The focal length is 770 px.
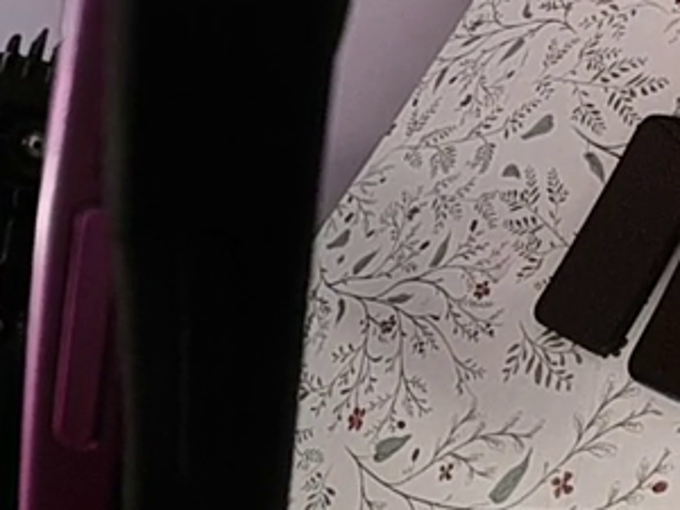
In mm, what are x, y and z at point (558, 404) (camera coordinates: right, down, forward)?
(121, 82, 410)

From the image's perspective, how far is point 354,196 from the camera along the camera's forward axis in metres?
0.728

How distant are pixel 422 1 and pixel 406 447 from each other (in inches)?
20.18

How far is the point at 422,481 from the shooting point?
1.501ft

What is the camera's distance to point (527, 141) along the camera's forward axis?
0.559 m

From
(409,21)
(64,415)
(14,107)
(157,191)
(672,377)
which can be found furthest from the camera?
(409,21)

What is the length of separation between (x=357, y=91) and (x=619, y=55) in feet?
1.117

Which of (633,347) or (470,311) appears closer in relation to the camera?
(633,347)

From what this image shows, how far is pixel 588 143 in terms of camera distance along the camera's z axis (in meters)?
0.503

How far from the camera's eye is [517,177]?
54.7cm

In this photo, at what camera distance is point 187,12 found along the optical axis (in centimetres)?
3.9

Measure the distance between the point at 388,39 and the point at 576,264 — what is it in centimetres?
43.7

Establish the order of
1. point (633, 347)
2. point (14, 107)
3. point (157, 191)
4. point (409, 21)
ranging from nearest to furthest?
point (157, 191) → point (14, 107) → point (633, 347) → point (409, 21)

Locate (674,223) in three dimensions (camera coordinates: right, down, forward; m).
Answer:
(0.183, -0.014, 0.398)

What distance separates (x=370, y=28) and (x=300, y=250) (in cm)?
78.4

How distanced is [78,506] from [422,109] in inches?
26.67

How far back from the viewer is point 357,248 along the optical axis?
676 mm

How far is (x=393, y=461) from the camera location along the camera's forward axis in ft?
1.600

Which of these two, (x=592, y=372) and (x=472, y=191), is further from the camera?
(x=472, y=191)

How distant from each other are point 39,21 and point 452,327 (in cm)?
46.2

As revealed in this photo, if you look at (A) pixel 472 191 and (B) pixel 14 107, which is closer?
(B) pixel 14 107

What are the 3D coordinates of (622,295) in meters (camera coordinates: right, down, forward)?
(0.155, 0.024, 0.406)

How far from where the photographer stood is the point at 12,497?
18.5 centimetres
